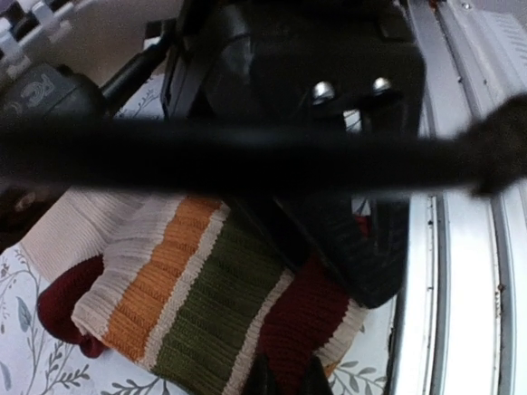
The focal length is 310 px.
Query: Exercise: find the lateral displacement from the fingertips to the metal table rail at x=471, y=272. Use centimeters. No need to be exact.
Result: right 8
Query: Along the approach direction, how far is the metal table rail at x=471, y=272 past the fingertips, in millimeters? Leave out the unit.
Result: 27
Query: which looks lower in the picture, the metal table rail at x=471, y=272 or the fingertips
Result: the fingertips
